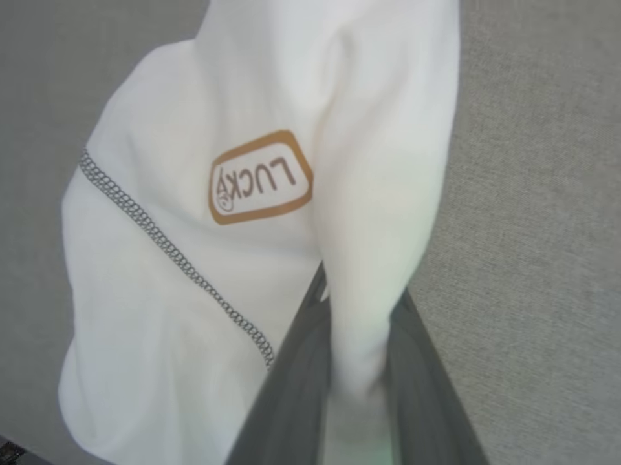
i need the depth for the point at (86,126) 7.8 inches
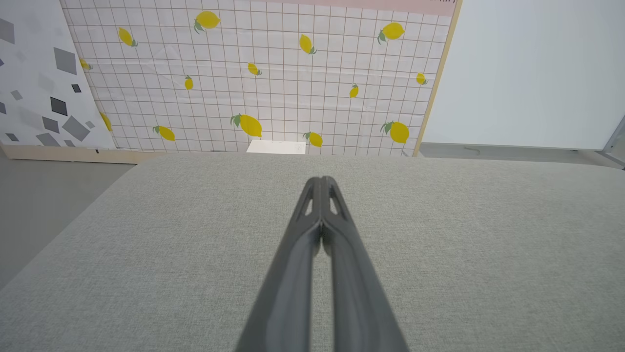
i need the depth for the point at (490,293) 8.9 inches
